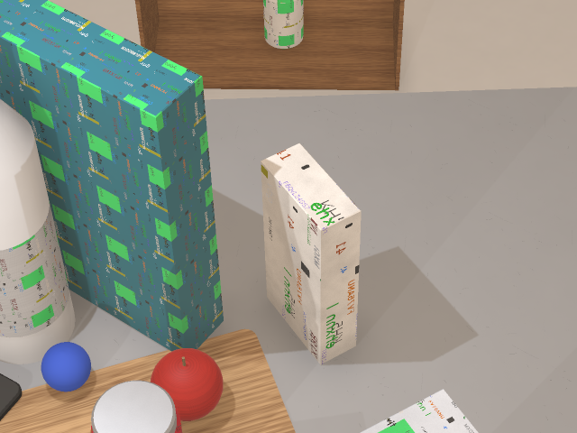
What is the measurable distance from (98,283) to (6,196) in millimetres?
184

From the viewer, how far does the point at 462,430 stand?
875mm

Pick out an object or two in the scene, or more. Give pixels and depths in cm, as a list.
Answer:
- ball (66,366): 111.6 cm

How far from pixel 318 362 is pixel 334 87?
1653mm

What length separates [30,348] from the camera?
1152 mm

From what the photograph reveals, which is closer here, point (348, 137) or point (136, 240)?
point (136, 240)

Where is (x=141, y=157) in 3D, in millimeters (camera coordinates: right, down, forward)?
(-111, -44, 989)

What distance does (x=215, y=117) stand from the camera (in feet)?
4.50

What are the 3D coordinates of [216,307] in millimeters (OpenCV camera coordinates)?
(-64, 81, 1168)

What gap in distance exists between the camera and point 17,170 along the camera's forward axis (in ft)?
3.30

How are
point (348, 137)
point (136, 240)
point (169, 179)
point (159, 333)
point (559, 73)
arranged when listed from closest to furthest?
point (169, 179) < point (136, 240) < point (159, 333) < point (348, 137) < point (559, 73)

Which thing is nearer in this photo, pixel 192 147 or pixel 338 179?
pixel 192 147

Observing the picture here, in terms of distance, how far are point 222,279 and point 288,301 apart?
9.1 cm

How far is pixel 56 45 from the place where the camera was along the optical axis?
3.263 feet

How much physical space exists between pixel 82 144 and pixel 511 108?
1.724 feet

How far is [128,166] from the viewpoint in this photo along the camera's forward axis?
100.9 centimetres

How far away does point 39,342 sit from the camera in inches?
45.30

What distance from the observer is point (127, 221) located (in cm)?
106.7
